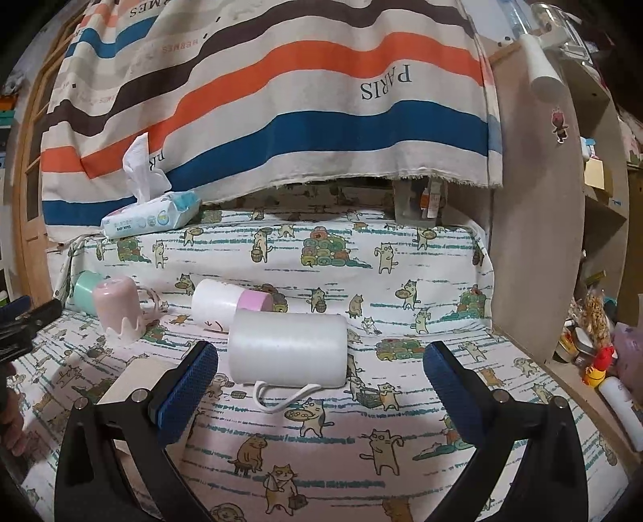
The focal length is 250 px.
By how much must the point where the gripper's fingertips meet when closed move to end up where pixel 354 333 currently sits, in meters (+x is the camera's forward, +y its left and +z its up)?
(0.245, -0.050, -0.060)

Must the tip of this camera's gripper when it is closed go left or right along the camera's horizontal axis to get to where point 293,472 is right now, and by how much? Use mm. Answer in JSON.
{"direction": "left", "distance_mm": 22}

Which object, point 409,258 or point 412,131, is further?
point 409,258

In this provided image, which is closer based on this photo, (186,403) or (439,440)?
(186,403)

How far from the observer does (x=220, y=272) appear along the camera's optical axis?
15.25 inches

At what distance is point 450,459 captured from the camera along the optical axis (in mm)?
140

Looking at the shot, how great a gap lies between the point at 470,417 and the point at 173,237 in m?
0.462

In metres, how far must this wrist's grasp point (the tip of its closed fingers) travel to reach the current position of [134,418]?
0.100

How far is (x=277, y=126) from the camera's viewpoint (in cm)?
32.4

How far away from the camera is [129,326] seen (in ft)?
0.943

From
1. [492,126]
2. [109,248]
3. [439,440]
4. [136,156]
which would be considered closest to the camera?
[439,440]

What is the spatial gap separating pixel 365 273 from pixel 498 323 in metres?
0.261

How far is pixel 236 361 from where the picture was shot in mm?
210

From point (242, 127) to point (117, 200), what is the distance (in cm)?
36.7

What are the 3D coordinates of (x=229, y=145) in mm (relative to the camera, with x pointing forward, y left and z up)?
(387, 168, 231)

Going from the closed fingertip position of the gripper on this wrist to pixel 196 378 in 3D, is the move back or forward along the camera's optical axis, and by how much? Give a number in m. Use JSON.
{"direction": "back", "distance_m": 0.045}

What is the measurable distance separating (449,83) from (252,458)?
52.6 centimetres

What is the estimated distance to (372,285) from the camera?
0.408 metres

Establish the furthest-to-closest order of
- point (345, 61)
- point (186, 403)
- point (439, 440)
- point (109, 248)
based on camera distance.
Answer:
point (109, 248) → point (345, 61) → point (439, 440) → point (186, 403)

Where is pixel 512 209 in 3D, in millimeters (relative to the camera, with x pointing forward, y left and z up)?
(309, -317, 102)

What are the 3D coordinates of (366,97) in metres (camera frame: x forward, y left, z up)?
(0.349, -0.079, 0.304)

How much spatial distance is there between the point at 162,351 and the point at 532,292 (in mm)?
548

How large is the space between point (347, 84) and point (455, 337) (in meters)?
0.447

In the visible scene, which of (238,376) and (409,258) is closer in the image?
(238,376)

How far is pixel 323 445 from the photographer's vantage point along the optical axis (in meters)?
0.170

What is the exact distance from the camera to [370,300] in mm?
421

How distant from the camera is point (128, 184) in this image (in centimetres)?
38.8
